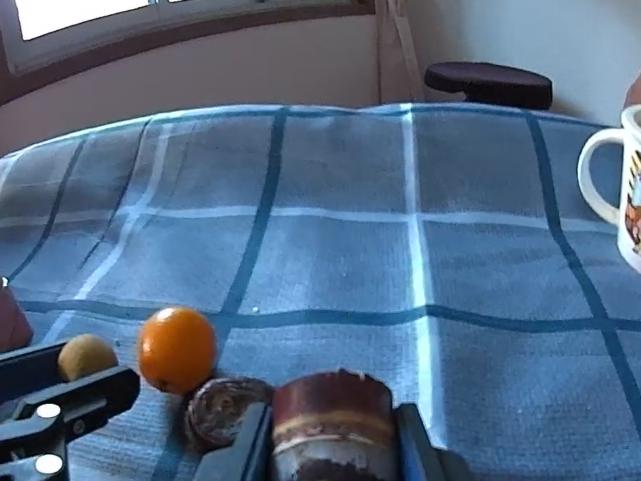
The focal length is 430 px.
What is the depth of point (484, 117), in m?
0.304
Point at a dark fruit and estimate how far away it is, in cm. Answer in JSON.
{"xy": [222, 409], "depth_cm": 15.1}
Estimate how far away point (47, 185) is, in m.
0.345
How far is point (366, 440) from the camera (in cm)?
9.8
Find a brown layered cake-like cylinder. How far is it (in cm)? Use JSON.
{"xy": [331, 439], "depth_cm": 9.7}
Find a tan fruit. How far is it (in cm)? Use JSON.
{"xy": [86, 358], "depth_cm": 14.9}
